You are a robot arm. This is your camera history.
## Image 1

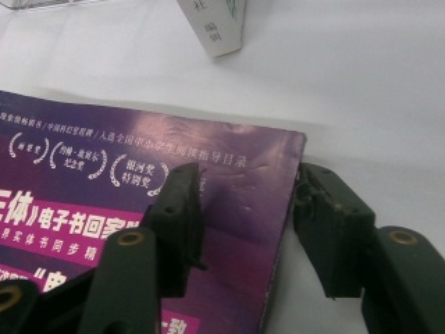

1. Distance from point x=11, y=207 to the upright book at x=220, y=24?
About 134 mm
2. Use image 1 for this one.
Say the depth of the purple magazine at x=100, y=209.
About 134 mm
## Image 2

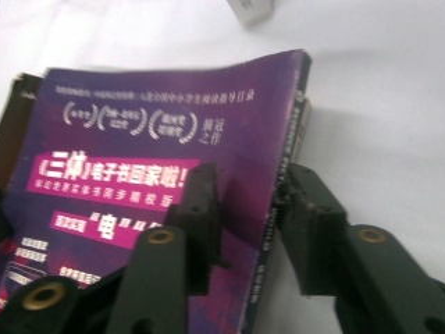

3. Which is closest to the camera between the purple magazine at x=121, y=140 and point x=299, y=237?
Point x=299, y=237
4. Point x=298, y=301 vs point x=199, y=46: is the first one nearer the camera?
Yes
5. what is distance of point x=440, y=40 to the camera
About 107 mm
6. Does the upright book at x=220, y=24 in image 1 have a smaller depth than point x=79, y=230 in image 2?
Yes
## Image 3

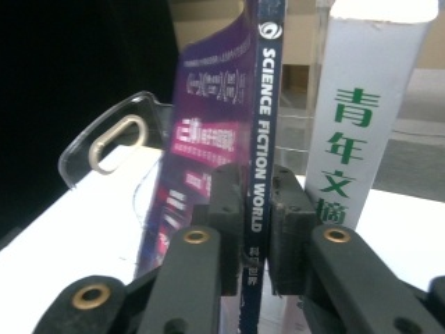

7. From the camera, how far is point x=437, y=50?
About 1199 mm
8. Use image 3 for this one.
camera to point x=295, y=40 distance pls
About 1439 mm
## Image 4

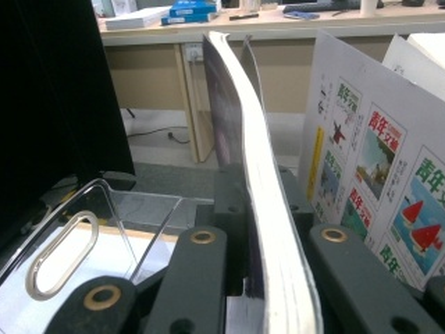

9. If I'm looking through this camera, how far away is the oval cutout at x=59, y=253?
About 248 mm
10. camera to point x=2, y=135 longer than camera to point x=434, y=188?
Yes
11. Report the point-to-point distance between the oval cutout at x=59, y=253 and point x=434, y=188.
About 262 mm
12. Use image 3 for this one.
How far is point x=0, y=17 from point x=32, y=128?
About 398 mm
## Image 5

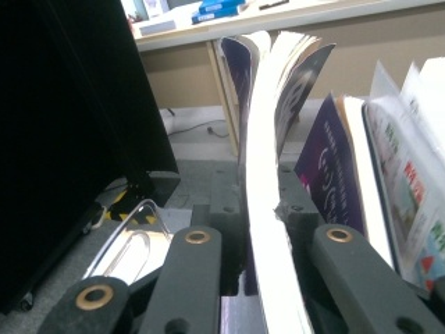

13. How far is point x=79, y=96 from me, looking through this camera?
About 1344 mm
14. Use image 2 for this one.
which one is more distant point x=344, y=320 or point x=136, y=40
Point x=136, y=40
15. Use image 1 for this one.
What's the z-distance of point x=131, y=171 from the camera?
About 135 mm
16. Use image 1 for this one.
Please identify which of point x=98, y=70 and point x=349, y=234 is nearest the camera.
Point x=349, y=234
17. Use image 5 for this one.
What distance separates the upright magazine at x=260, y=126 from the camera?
About 91 mm
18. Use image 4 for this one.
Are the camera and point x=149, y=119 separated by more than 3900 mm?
No
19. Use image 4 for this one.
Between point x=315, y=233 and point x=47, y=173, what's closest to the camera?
Point x=315, y=233
